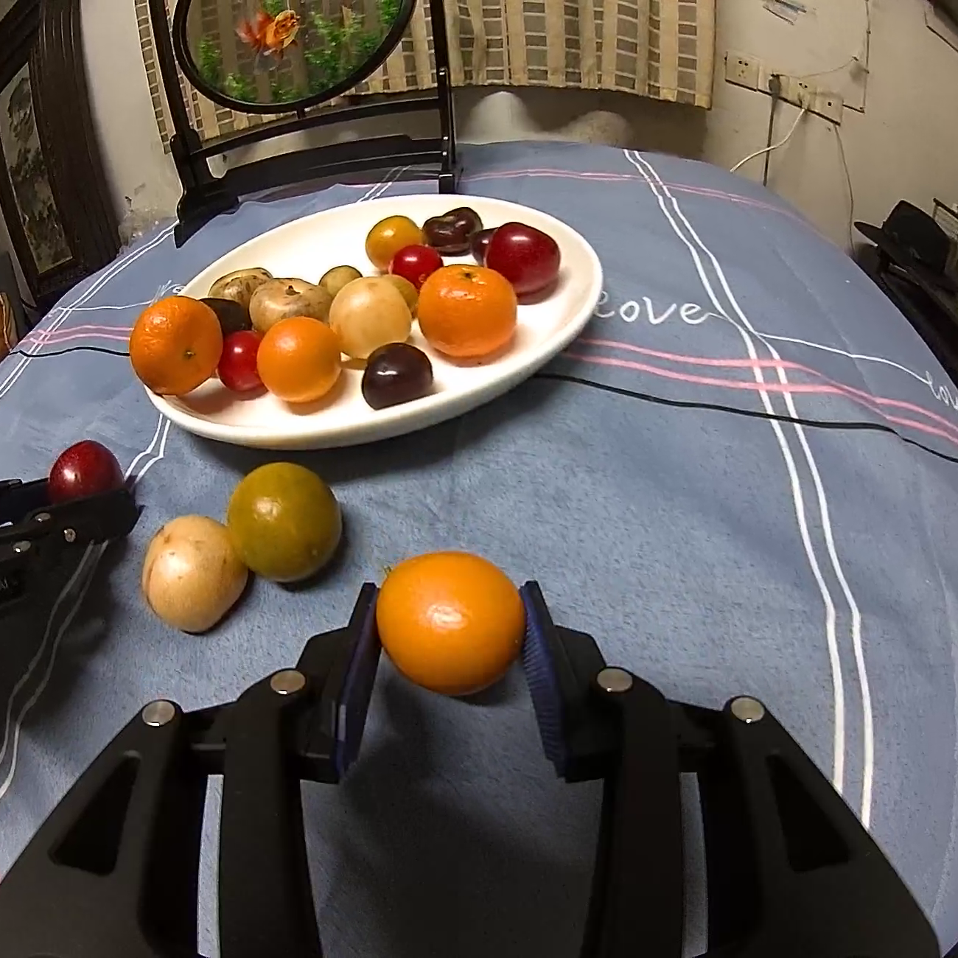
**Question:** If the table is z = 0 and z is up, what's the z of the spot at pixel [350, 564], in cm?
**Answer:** approximately 0.0 cm

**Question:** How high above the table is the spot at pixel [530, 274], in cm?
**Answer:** approximately 2.1 cm

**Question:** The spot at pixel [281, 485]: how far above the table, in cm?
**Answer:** approximately 3.0 cm

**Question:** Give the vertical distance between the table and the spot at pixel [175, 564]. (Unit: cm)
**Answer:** approximately 2.6 cm

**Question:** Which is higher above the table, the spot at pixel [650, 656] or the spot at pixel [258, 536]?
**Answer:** the spot at pixel [258, 536]

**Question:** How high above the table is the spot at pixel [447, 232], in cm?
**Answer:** approximately 1.8 cm

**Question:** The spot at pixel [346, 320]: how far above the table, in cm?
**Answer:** approximately 3.0 cm

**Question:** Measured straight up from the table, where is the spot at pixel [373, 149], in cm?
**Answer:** approximately 3.6 cm

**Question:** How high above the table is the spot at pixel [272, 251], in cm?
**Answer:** approximately 1.9 cm

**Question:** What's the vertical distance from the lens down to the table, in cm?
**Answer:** approximately 13.3 cm

